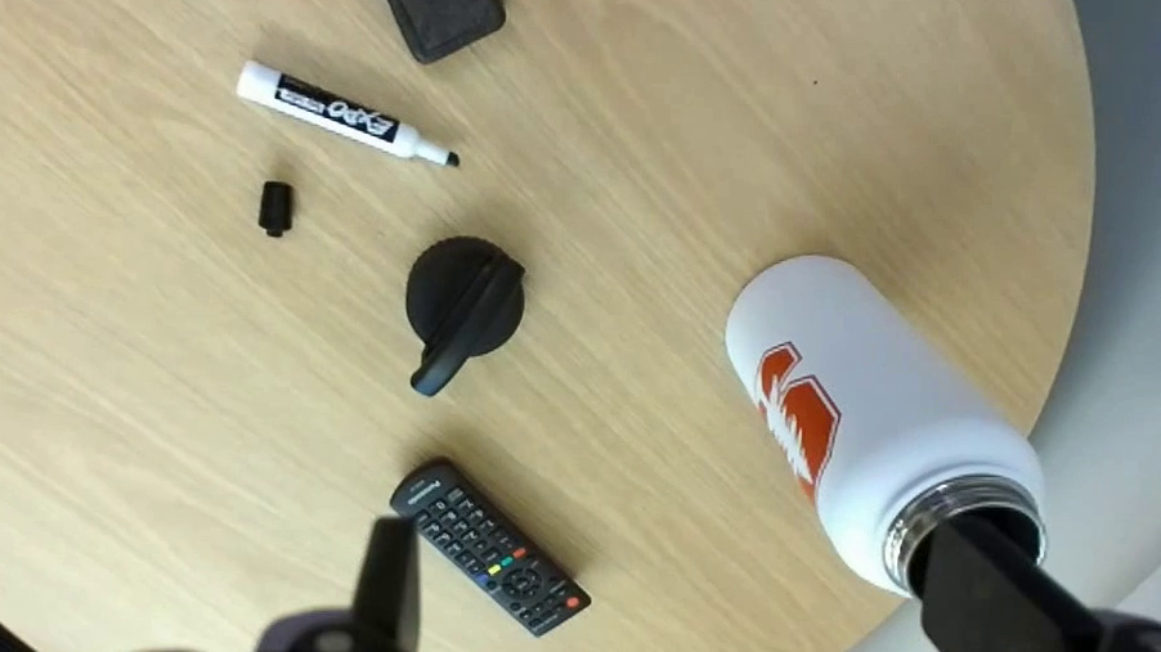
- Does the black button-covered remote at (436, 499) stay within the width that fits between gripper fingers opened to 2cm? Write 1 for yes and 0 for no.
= 0
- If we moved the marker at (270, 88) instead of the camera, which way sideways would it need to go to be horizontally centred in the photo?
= right
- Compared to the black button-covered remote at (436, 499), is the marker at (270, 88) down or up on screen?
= up
